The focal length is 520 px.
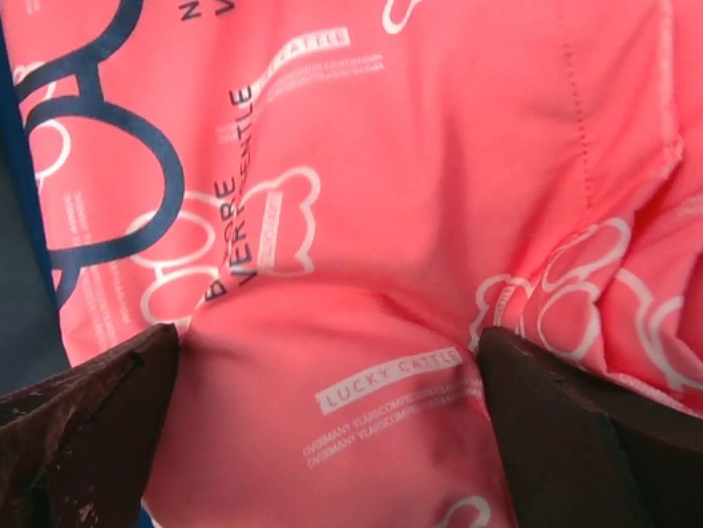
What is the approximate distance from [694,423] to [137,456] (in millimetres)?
111

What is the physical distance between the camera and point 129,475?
0.114m

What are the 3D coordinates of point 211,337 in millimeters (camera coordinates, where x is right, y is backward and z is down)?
(-34, -127, 18)

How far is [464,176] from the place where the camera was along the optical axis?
0.120 metres

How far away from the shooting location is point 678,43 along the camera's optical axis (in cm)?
11.0

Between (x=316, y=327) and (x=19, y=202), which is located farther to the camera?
(x=19, y=202)

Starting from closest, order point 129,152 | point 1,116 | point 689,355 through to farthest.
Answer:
point 689,355 → point 129,152 → point 1,116

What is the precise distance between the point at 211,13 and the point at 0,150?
0.320 feet

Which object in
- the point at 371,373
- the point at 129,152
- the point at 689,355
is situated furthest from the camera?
the point at 129,152

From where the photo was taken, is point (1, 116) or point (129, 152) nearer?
point (129, 152)

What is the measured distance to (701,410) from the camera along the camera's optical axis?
101 mm

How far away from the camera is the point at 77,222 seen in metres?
0.142

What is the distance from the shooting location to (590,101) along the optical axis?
4.53 inches

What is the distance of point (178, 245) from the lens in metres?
0.143

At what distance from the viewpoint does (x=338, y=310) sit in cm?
12.4

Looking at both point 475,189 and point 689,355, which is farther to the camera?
point 475,189

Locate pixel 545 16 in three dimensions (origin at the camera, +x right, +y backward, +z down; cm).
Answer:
(4.3, -11.5, -5.5)

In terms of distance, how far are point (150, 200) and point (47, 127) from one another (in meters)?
0.038

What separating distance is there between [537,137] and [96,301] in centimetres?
12.0

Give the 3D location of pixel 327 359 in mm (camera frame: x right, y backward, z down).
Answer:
(-6, -121, 22)

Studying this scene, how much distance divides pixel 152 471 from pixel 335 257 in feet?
0.236

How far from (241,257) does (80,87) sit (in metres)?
0.073

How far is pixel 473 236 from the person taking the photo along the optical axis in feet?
0.400
